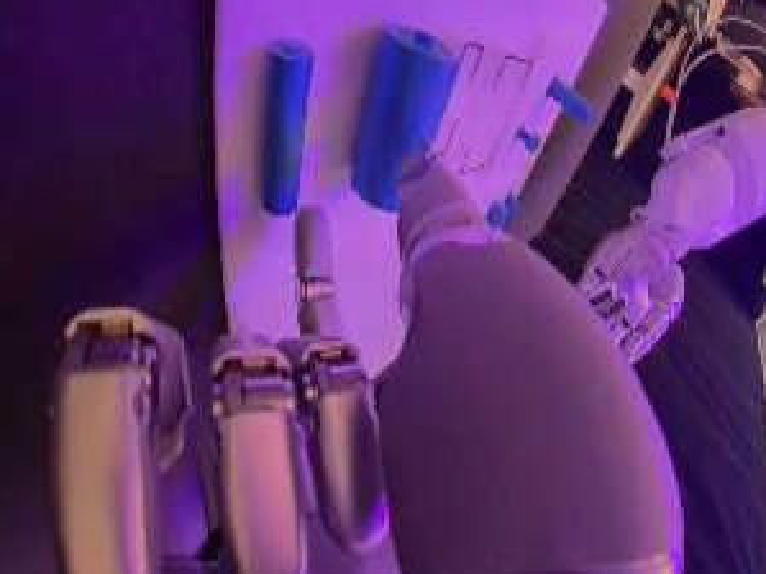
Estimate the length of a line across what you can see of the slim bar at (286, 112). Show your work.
Physical span ≈ 5.2 cm
Edges: (280, 214), (290, 45)
Apparent span = √((290 − 280)² + (214 − 45)²) = 169 px
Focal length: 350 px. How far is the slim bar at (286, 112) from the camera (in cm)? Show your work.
Depth = focal length × physical span / apparent span = 350 × 5.2 / 169 = 10.8 cm
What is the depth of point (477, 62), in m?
0.172
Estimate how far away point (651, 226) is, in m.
0.333
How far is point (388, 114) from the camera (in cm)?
12.8
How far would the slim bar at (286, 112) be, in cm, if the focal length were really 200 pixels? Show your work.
Depth = focal length × physical span / apparent span = 200 × 5.2 / 169 = 6.2 cm
